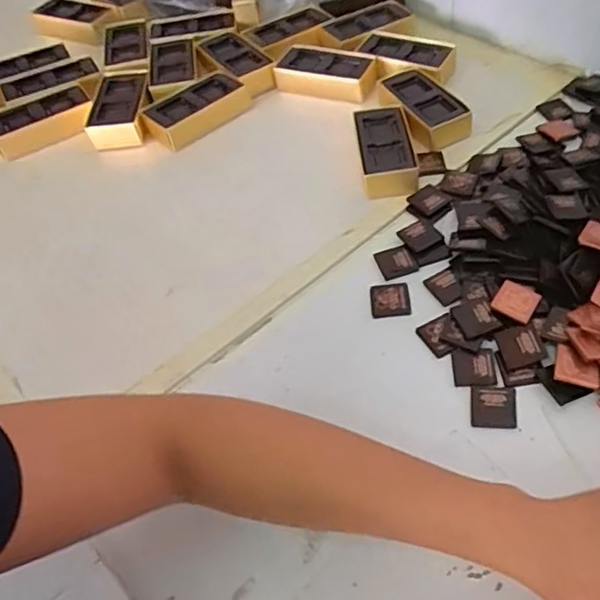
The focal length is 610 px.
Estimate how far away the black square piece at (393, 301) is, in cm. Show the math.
Opposite edges: (370, 300), (410, 300)
Physical size ≈ 3.5 cm
Size in the image = 410 − 370 = 40 px
Depth = focal length × physical size ÷ size in the image = 610 × 3.5 ÷ 40 = 53.4 cm
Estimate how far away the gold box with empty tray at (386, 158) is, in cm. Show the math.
Opposite edges: (379, 108), (395, 197)
Physical size ≈ 9.5 cm
Size in the image = √((395 − 379)² + (197 − 108)²) = 90 px
Depth = focal length × physical size ÷ size in the image = 610 × 9.5 ÷ 90 = 64.4 cm
